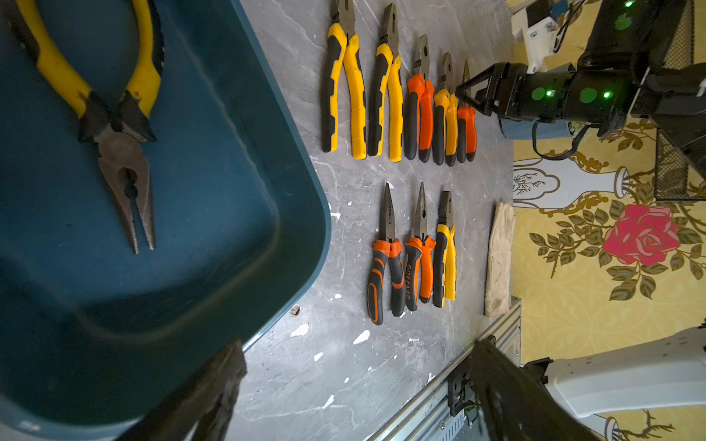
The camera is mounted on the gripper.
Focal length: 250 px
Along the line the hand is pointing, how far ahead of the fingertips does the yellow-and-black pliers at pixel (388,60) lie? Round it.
28 cm.
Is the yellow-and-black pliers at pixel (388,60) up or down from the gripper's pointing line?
It's up in the gripper's frame.
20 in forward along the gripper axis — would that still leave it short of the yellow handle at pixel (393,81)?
nope
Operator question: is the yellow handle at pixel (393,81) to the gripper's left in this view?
nope
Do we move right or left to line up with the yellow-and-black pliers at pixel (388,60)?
Hmm, right.
